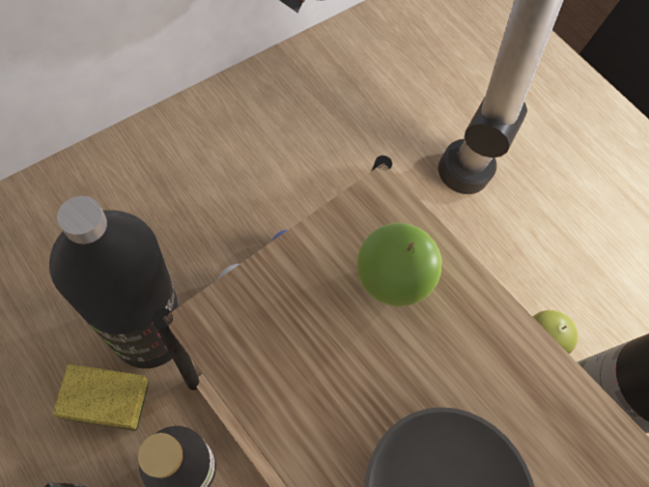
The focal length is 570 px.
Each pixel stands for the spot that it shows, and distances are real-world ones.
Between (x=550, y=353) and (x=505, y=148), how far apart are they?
1.068 feet

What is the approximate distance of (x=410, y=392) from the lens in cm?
41.1

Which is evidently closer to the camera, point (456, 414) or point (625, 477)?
point (456, 414)

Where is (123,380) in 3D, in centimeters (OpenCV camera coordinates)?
(-22.1, 15.0, 61.6)

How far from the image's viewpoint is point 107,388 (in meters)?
0.610

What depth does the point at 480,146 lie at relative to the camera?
2.334ft

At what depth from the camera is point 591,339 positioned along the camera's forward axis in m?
0.739

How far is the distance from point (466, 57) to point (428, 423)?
0.681 meters

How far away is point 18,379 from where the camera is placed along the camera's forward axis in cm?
63.0

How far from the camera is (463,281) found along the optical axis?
452 millimetres

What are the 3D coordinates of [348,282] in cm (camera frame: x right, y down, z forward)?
(1.8, 3.0, 43.9)

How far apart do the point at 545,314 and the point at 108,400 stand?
0.512 metres

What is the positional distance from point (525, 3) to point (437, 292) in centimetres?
29.8

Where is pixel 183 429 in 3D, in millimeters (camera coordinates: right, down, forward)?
(-123, 163, 495)

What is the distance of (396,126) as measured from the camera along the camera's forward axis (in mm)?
837

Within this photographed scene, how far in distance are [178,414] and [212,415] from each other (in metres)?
0.039

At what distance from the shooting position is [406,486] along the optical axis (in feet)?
1.252

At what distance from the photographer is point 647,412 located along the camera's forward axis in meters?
0.532

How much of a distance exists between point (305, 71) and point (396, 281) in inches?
21.65
